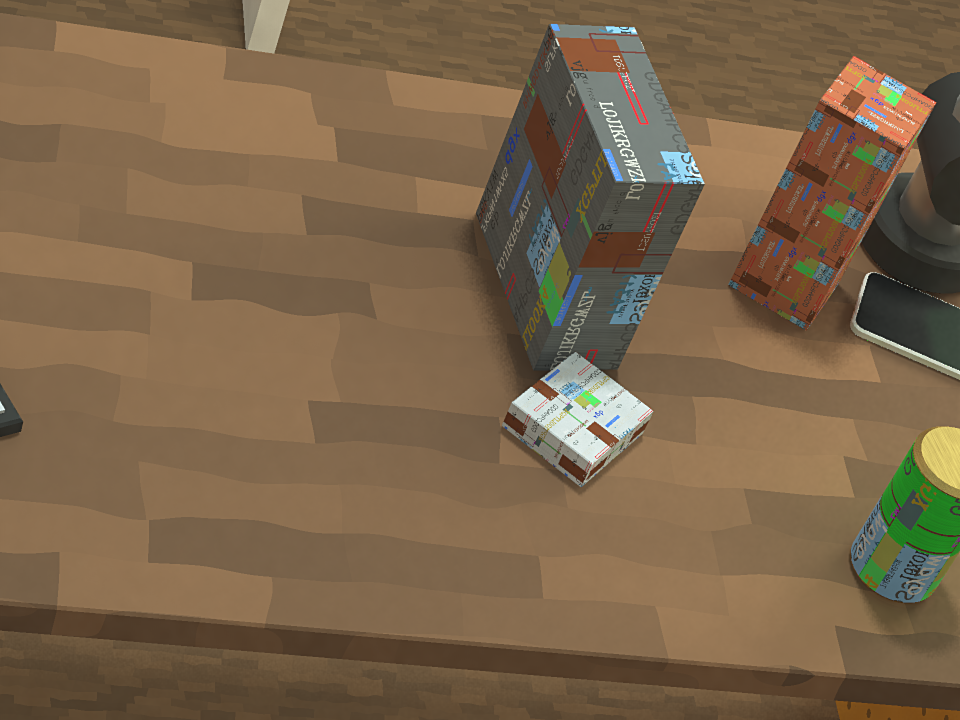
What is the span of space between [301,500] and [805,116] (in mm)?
1851

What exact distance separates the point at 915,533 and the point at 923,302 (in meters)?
0.322

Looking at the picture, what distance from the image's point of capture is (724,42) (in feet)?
11.475

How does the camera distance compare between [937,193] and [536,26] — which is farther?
[536,26]

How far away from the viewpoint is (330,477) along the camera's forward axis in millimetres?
1740

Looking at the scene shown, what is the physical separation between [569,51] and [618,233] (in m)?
0.141

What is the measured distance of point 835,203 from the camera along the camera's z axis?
1900mm

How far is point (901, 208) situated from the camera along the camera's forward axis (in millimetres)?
2054

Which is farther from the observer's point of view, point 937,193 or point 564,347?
point 937,193

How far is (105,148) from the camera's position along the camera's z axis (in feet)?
6.228

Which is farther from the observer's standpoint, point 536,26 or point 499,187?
point 536,26

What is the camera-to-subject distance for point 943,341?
6.575ft

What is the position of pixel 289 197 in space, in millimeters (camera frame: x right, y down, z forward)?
(-142, -121, 1918)

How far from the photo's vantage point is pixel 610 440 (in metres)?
1.801

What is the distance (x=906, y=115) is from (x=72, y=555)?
2.252 feet

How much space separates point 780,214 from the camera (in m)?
1.929

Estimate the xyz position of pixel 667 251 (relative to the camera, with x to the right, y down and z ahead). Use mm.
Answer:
(131, -76, 1803)

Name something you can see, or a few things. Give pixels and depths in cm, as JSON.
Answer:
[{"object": "box", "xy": [577, 418], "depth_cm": 180.7}]
